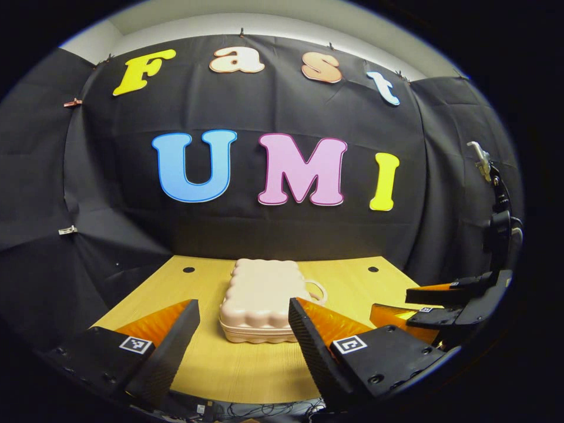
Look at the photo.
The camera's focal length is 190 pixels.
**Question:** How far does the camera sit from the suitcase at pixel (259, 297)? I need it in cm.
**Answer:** 40.4 centimetres

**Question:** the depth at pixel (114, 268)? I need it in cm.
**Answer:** 55.1 centimetres

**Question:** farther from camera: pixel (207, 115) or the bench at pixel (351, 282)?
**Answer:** the bench at pixel (351, 282)

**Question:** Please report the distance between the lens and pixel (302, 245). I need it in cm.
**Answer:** 79.5 centimetres

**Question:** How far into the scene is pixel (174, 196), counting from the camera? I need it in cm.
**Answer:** 63.0 centimetres

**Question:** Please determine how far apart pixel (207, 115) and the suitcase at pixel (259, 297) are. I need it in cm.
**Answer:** 68.8 centimetres

